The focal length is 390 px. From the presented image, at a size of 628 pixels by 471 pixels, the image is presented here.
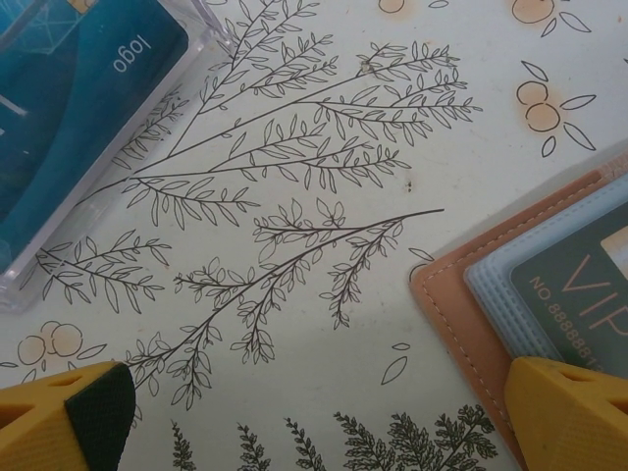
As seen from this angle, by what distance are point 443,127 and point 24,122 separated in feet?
0.366

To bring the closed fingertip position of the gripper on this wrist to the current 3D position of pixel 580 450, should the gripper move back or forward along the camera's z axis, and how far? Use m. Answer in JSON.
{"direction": "back", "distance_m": 0.024}

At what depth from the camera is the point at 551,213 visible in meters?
0.104

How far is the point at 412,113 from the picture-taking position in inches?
4.51

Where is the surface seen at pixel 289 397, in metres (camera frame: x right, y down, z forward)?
(-0.005, 0.043, 0.102)

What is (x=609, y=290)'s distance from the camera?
0.089 m

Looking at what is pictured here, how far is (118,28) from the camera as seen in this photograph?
101 mm

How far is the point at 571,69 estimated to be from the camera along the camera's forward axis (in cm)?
11.3

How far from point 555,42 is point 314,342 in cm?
11.4

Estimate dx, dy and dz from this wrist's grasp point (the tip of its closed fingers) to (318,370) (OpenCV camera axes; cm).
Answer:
(0.0, 0.1, 0.9)

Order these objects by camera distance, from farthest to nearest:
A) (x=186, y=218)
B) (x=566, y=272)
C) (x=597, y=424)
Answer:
(x=186, y=218)
(x=566, y=272)
(x=597, y=424)

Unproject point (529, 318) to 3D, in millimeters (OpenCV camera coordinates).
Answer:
(52, 20, 91)

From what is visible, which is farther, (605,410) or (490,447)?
(490,447)

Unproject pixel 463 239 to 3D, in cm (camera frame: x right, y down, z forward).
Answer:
(4.2, 0.1, 10.6)

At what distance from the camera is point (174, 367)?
0.105m

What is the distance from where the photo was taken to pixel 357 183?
0.366ft

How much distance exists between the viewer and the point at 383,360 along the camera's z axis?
10.2 centimetres

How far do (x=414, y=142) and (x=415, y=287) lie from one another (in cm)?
4.2

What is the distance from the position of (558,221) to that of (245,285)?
0.271 ft

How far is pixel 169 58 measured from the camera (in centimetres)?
11.1

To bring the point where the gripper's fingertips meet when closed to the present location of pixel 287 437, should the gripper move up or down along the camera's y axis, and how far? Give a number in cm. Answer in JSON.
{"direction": "down", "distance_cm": 1.8}

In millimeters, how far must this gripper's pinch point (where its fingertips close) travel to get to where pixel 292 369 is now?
12

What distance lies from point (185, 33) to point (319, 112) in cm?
4.5

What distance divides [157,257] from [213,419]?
4.7 centimetres

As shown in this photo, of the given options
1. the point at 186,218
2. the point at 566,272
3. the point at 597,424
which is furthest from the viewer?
the point at 186,218

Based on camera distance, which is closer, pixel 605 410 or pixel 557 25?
pixel 605 410
